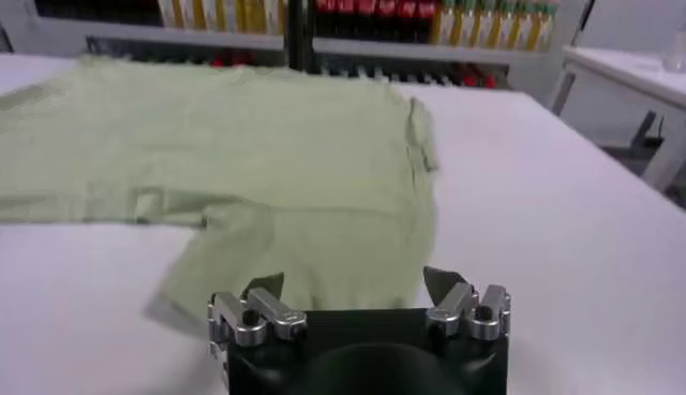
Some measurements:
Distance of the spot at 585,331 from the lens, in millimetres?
287
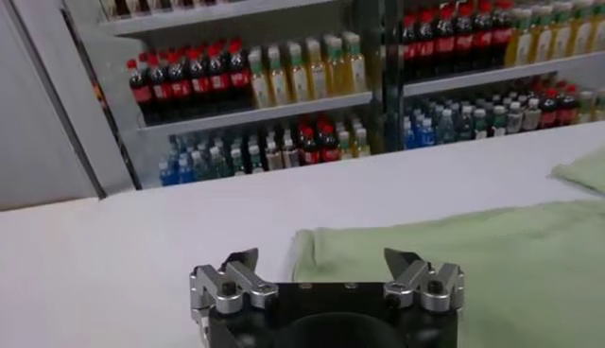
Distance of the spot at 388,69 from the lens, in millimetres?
1048
